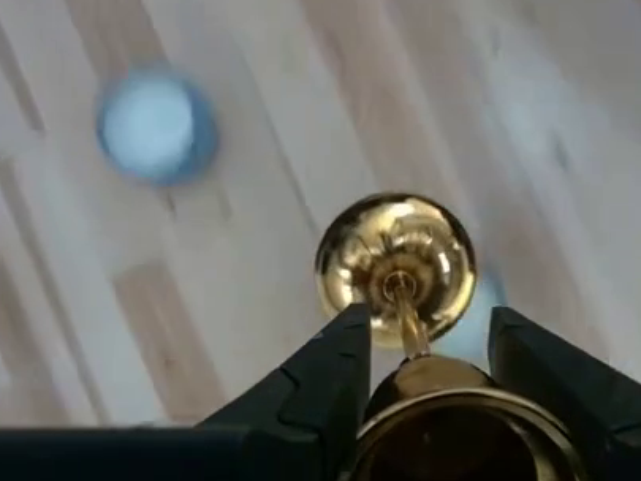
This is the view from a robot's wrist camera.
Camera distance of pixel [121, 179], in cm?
Roughly 34 cm.

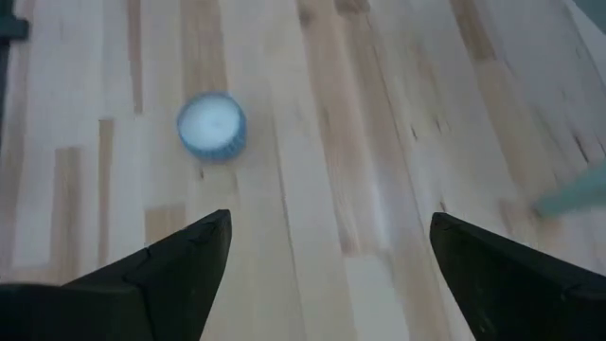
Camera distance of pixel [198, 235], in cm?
Roughly 8 cm.

